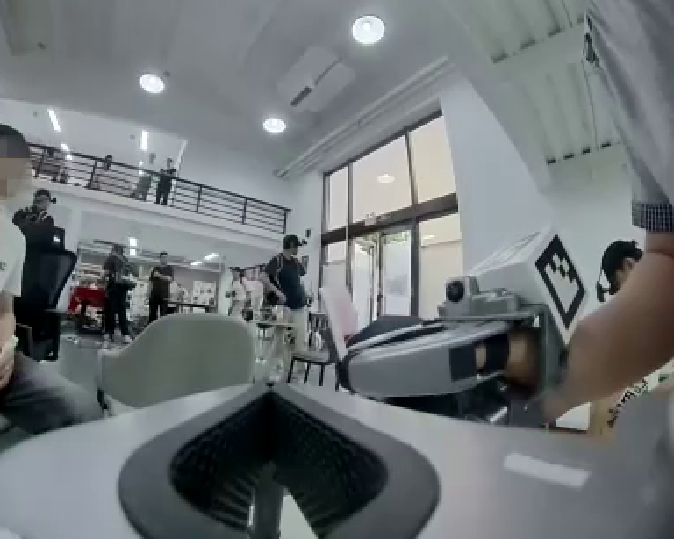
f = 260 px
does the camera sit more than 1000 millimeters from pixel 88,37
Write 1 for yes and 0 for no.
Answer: 1
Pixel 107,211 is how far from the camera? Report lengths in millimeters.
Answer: 4154
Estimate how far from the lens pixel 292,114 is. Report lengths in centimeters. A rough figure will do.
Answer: 569
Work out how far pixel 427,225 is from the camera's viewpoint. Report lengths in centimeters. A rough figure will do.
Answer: 473
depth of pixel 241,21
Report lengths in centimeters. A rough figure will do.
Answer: 339
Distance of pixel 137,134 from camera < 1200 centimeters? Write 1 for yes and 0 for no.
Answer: 1
